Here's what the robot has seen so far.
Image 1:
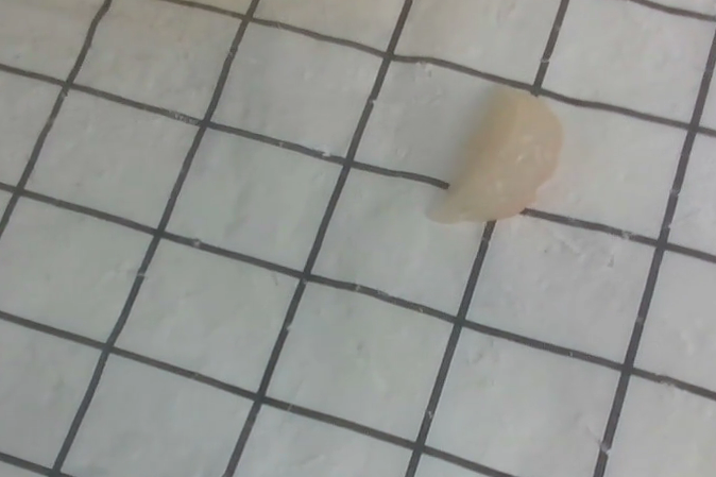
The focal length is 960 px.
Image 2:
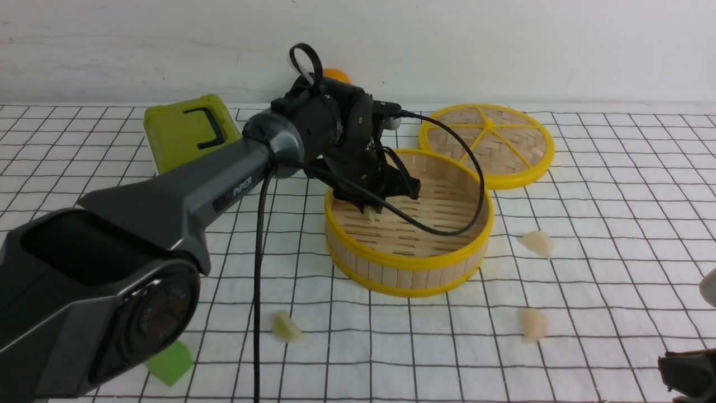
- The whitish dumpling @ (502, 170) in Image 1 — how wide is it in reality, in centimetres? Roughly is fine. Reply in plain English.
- My estimate is 3 cm.
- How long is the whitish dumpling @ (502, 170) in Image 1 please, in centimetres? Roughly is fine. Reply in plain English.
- I'd put the whitish dumpling @ (502, 170) in Image 1 at 4 cm.
